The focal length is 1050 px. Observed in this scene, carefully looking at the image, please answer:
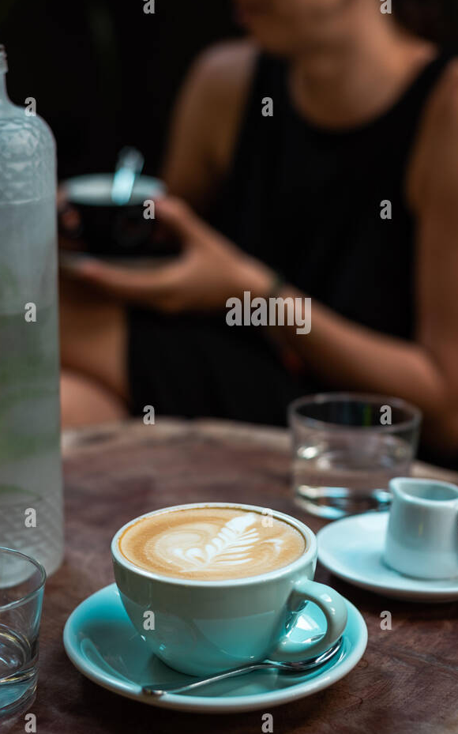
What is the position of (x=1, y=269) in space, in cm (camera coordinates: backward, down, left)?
(-77, -7, 17)

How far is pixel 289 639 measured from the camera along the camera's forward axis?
0.70m

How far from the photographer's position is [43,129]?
78 cm

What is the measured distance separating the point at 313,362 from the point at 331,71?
52 centimetres

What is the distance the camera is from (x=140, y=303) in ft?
5.14

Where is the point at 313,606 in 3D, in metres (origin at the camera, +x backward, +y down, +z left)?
(-0.75, 0.17, -0.06)

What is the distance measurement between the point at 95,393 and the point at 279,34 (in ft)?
2.21

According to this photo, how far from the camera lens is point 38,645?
73cm

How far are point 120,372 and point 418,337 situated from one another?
18.9 inches

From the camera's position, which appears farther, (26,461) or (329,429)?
(329,429)

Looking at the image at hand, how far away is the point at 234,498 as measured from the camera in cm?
102

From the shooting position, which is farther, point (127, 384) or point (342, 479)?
point (127, 384)

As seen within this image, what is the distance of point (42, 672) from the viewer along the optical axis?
0.72m

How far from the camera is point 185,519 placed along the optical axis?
2.39 feet

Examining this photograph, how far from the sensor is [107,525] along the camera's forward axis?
0.95 m

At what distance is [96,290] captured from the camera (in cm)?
151

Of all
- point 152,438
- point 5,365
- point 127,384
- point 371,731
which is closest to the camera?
point 371,731

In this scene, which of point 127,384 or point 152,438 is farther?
point 127,384

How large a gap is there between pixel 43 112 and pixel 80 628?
213cm

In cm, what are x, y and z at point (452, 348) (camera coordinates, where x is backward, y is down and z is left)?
(-163, -3, -35)

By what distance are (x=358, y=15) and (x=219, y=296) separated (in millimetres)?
549

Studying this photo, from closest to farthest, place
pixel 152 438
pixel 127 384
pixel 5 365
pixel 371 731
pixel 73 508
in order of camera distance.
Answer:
pixel 371 731 → pixel 5 365 → pixel 73 508 → pixel 152 438 → pixel 127 384

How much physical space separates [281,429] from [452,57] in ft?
2.43
